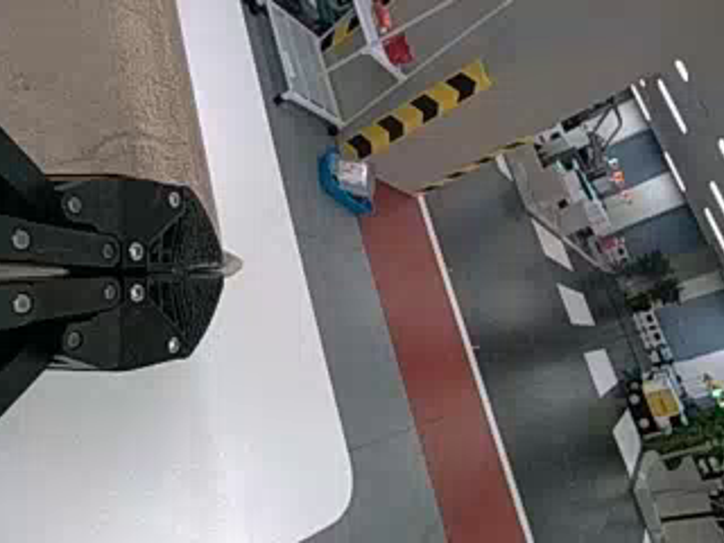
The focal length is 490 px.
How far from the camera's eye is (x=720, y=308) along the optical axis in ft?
38.137

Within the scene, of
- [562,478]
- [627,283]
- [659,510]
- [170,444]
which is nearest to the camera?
[170,444]

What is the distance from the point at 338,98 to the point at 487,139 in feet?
2.679

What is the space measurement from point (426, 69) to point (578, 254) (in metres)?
7.957

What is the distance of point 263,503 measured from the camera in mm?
337

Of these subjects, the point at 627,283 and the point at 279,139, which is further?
the point at 627,283

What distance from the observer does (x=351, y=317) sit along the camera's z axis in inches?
79.07

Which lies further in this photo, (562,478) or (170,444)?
(562,478)

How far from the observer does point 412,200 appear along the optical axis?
10.238ft

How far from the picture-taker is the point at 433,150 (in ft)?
8.429

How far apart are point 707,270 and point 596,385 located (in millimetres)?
8302

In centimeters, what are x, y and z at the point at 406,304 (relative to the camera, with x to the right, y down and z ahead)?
(22.5, 16.5, 247.5)

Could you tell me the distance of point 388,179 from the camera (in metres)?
2.772

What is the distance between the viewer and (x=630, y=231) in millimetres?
12436

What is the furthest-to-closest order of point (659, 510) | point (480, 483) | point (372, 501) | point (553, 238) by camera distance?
1. point (553, 238)
2. point (659, 510)
3. point (480, 483)
4. point (372, 501)

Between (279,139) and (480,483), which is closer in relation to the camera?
(279,139)

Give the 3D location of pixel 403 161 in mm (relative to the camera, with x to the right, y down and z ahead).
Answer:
(226, -588, 2623)

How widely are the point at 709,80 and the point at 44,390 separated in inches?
322.44

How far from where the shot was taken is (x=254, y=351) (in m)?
0.383

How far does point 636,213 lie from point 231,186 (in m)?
13.989

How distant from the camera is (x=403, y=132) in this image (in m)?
2.312

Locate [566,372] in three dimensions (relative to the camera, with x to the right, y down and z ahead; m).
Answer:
(2.047, 1.006, 4.801)

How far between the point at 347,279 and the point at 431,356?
27.02 inches
